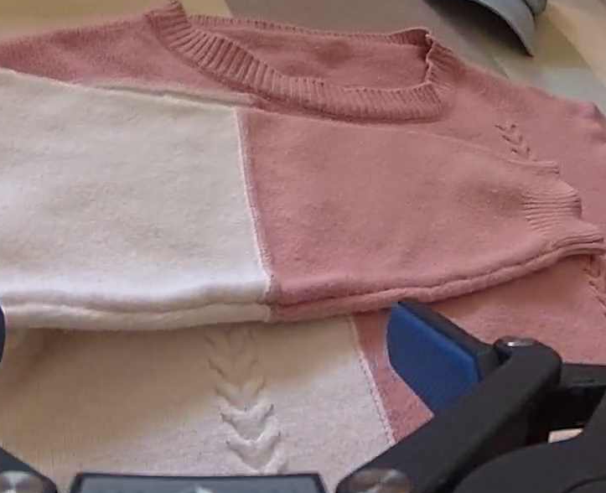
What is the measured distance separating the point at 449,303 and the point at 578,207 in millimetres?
144

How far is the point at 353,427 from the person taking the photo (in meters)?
0.229

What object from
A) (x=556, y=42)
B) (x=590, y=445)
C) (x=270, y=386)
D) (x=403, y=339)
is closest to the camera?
(x=590, y=445)

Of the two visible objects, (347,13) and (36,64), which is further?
(347,13)

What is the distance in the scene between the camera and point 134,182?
0.252 m

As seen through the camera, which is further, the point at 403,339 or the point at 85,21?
the point at 85,21

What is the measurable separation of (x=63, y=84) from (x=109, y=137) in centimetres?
4.2

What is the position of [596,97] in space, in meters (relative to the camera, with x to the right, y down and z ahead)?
(0.292, -0.133, 0.552)

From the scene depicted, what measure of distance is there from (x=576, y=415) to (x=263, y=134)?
0.787 feet

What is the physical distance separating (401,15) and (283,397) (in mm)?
361

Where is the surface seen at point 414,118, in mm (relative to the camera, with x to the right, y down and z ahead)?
(70, -77, 375)

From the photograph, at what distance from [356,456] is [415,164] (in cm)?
17.2

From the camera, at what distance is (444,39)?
1.590ft

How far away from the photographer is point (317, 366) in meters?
0.241

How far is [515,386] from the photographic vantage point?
88 millimetres

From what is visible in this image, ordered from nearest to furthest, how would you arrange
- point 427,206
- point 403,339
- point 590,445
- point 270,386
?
point 590,445 → point 403,339 → point 270,386 → point 427,206

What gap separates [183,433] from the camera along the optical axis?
20.2cm

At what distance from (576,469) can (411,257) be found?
224mm

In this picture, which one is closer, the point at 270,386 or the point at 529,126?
the point at 270,386

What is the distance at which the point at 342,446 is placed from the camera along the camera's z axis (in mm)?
223

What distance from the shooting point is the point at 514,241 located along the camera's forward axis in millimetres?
322

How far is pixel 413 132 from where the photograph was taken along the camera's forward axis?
355mm

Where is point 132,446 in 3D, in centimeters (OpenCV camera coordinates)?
(-5.3, 6.7, 19.3)
